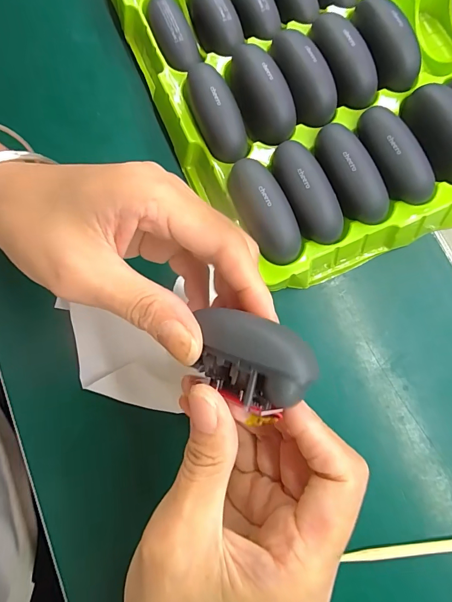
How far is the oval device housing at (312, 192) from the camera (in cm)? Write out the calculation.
Opposite edges: (283, 142), (333, 243)
Physical span ≈ 6.7 cm
Apparent span = √((333 − 283)² + (243 − 142)²) = 113 px
Focal length ≈ 360 px
Distance = focal length × physical span / apparent span = 360 × 6.7 / 113 = 21.3 cm
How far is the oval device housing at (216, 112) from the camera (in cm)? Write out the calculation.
Opposite edges: (195, 65), (236, 161)
Physical span ≈ 6.6 cm
Apparent span = √((236 − 195)² + (161 − 65)²) = 104 px
Distance = focal length × physical span / apparent span = 360 × 6.6 / 104 = 22.8 cm
